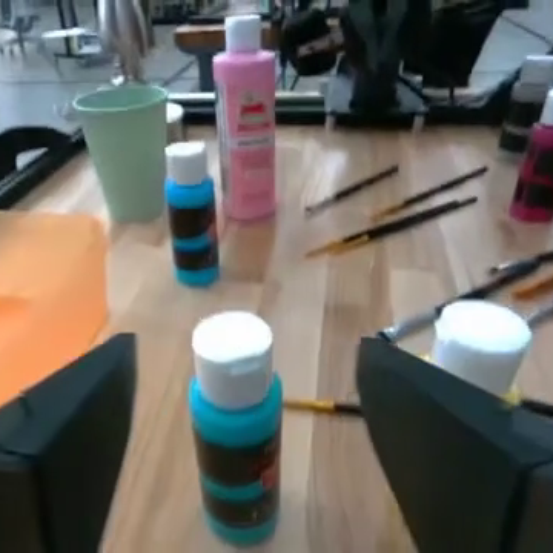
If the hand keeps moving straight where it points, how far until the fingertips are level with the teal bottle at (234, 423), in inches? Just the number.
1.5

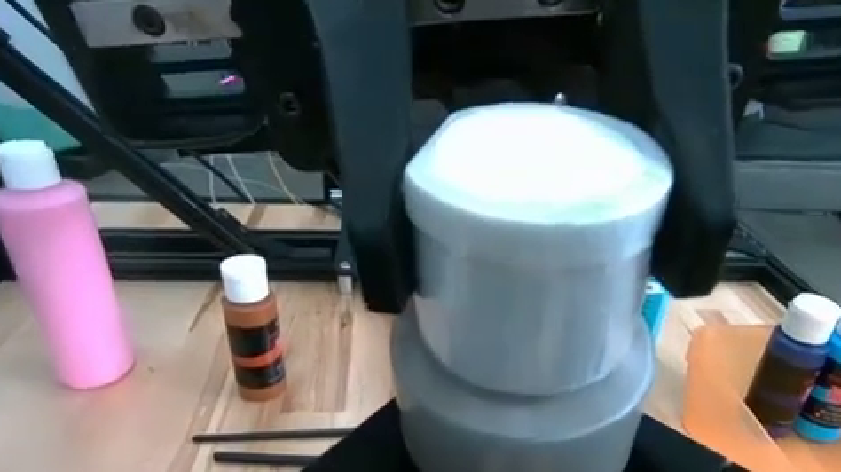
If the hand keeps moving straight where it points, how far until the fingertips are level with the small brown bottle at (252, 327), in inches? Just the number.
9.6

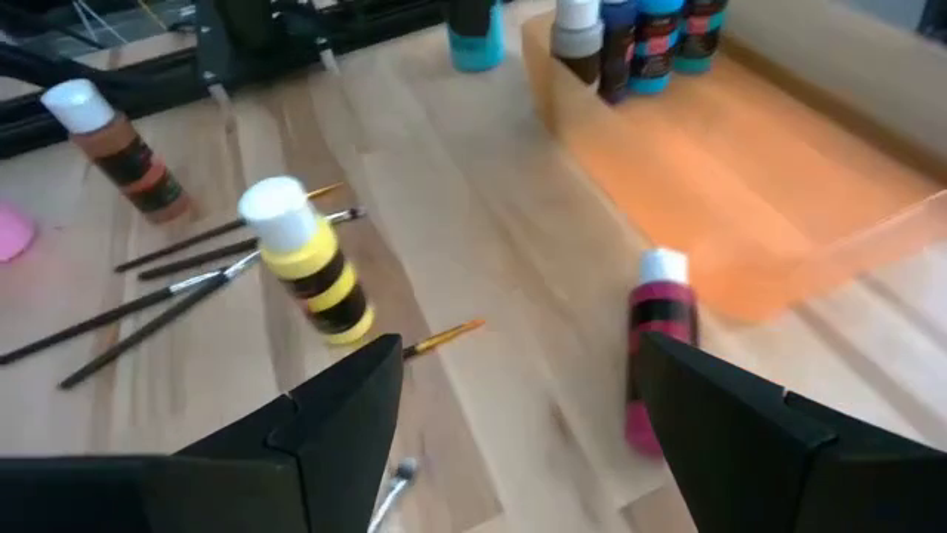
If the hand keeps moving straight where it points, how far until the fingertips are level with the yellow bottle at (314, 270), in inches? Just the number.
4.3

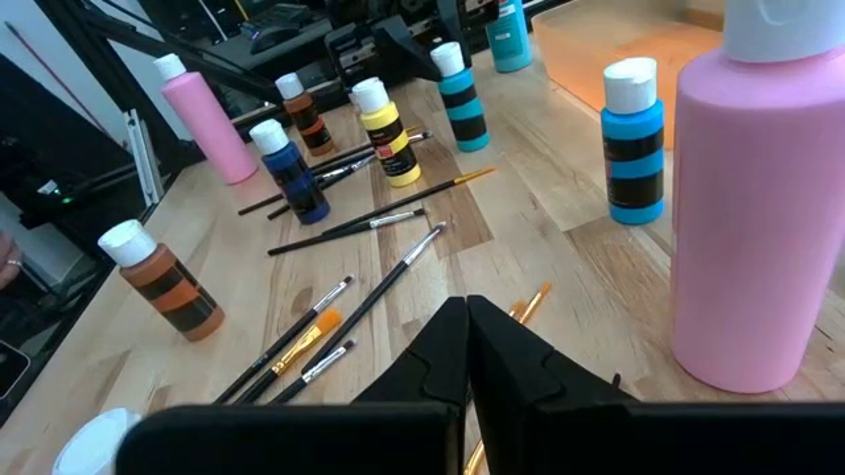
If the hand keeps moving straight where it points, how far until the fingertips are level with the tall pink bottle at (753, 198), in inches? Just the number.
1.1

